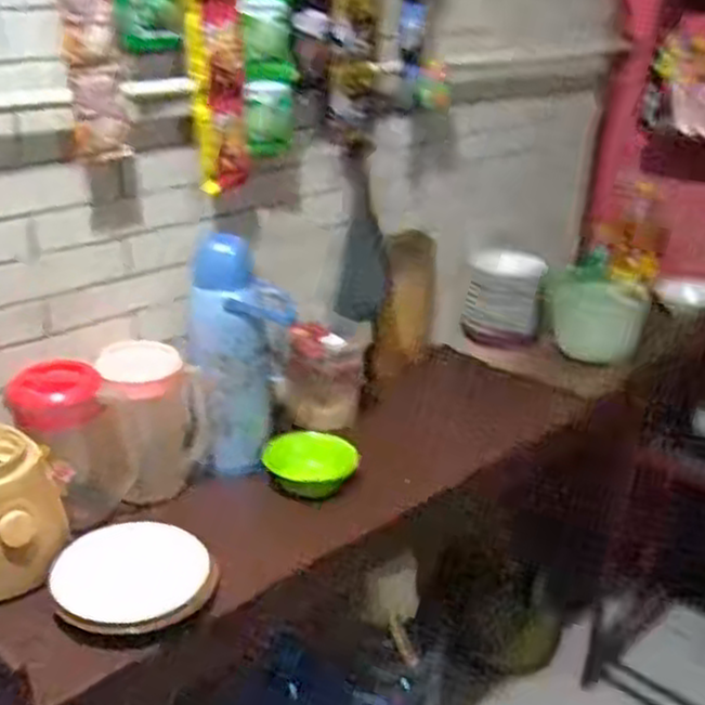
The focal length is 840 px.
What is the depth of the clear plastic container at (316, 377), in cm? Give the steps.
Endpoints: (319, 323), (319, 431)
Physical size ≈ 20.1 cm
Size in the image = 431 - 323 = 108 px
Depth = focal length × physical size / size in the image = 840 × 20.1 / 108 = 156.3 cm
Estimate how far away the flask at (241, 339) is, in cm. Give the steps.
Endpoints: (244, 239), (222, 475)
Physical size ≈ 38.6 cm
Size in the image = √((244 - 222)² + (475 - 239)²) = 237 px
Depth = focal length × physical size / size in the image = 840 × 38.6 / 237 = 136.8 cm
